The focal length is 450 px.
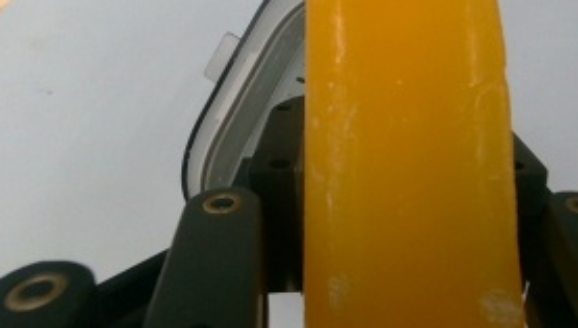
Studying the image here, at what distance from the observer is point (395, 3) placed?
0.07 metres

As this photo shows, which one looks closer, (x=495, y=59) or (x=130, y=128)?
(x=495, y=59)

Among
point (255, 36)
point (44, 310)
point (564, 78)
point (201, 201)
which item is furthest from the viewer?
point (564, 78)

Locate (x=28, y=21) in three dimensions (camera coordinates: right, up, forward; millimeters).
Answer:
(-144, 80, 270)

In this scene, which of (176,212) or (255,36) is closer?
(255,36)

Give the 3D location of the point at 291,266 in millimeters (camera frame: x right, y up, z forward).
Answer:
(1, -19, 86)

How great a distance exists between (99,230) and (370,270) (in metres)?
0.20

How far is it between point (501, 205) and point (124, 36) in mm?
240

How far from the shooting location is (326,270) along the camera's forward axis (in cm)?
7.1

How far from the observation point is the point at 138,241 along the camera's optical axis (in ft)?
0.77

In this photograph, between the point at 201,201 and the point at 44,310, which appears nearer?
the point at 44,310

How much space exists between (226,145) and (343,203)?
138 mm

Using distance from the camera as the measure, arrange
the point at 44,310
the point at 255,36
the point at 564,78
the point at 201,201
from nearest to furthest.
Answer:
the point at 44,310
the point at 201,201
the point at 255,36
the point at 564,78

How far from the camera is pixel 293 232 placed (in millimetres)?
85

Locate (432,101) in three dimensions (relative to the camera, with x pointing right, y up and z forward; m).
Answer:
(0.024, 0.010, 0.072)

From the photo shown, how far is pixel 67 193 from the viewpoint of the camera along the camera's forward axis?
9.61 inches

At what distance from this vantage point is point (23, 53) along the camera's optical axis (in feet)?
0.87

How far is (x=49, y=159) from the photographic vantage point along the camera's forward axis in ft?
0.82

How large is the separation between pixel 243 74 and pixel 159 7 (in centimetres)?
9.1

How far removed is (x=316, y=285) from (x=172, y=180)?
7.02 inches

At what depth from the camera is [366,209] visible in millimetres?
71

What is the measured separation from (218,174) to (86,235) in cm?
8.2

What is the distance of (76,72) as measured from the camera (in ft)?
0.85
